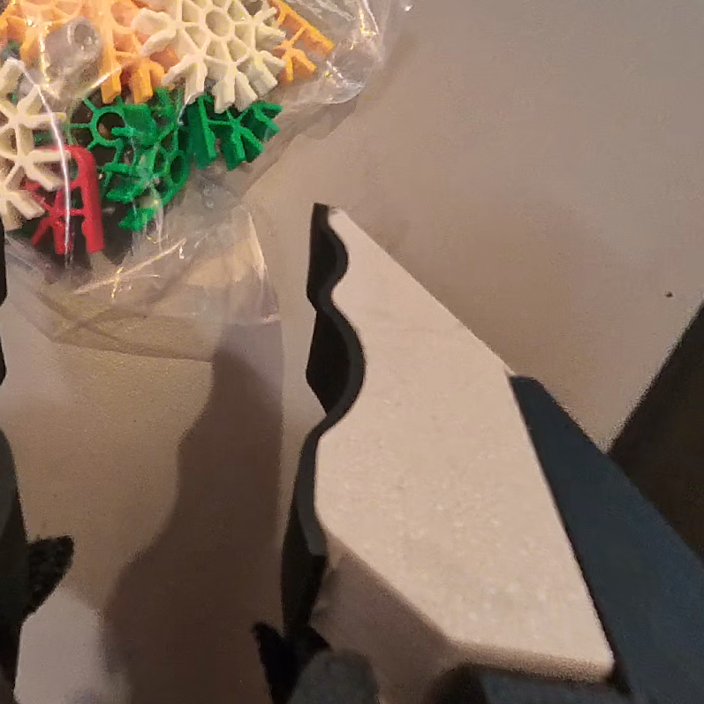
The spot at <670, 269> sits 0.224 m from the camera.
Between the spot at <221, 167> and the spot at <565, 69>, the one closer to the camera is the spot at <221, 167>.
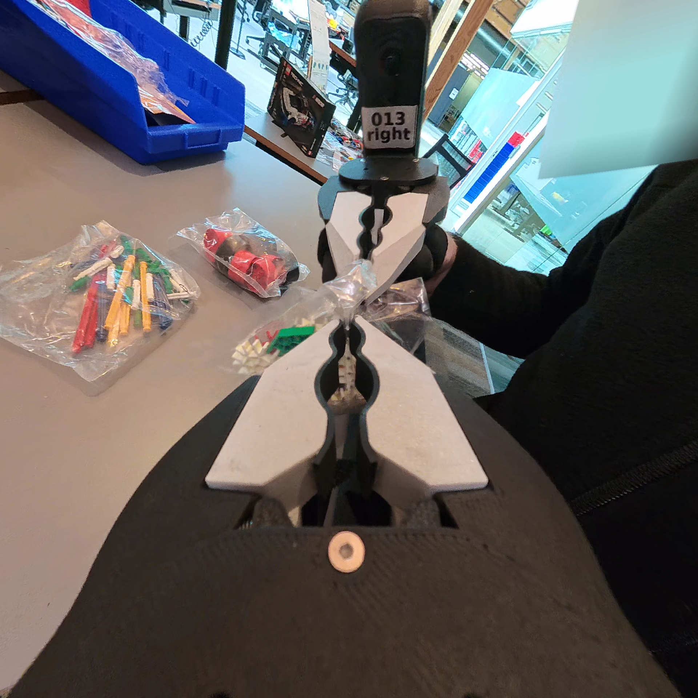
The spot at <508, 621> sits 0.042 m from the camera.
Between the spot at <248, 84> and the spot at <508, 94>, the one closer to the camera is the spot at <248, 84>.
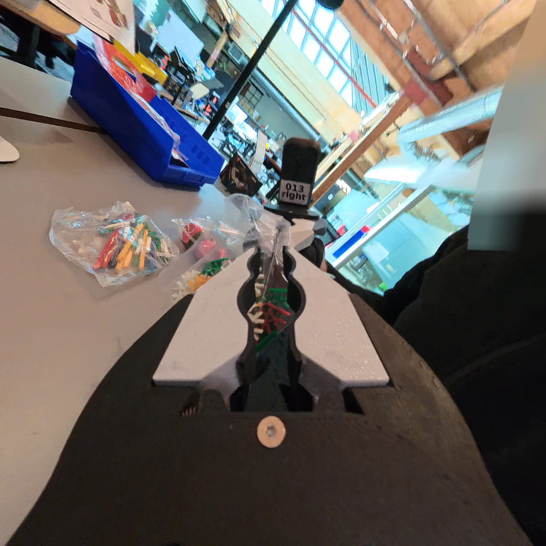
The spot at <114, 389> sits 0.061 m from the camera.
Between the spot at <197, 225> and the spot at <244, 171>, the one closer to the camera is the spot at <197, 225>.
